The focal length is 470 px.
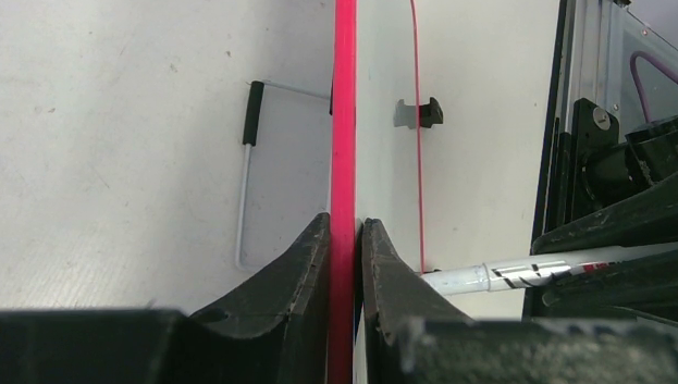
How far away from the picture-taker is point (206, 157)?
35.6 centimetres

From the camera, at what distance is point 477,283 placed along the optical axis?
153 mm

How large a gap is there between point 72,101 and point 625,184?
496mm

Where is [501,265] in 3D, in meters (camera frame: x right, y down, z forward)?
(0.053, 0.024, 0.153)

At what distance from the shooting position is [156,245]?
1.083ft

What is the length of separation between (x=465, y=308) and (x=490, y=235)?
0.251 ft

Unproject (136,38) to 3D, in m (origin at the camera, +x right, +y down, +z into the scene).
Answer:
(-0.151, -0.115, 0.354)

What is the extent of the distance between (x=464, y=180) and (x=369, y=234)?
34.9 cm

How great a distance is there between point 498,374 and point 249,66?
38.2 centimetres

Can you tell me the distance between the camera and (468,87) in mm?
480

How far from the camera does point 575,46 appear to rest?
57.3cm

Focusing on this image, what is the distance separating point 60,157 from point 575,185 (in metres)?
0.477

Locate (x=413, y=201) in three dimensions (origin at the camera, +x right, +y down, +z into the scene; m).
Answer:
(0.065, 0.008, 0.407)

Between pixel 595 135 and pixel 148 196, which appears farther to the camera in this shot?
pixel 595 135

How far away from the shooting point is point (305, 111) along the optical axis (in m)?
0.398

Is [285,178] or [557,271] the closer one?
[557,271]

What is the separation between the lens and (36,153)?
12.32 inches

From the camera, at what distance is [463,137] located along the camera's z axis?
0.463 meters

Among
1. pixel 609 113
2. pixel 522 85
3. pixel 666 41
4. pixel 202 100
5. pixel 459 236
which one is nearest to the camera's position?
pixel 202 100

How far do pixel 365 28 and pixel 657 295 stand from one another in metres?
0.129

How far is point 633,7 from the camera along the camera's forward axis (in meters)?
0.645

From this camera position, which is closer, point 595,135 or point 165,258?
point 165,258

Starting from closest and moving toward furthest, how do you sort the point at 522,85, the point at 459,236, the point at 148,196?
1. the point at 148,196
2. the point at 459,236
3. the point at 522,85
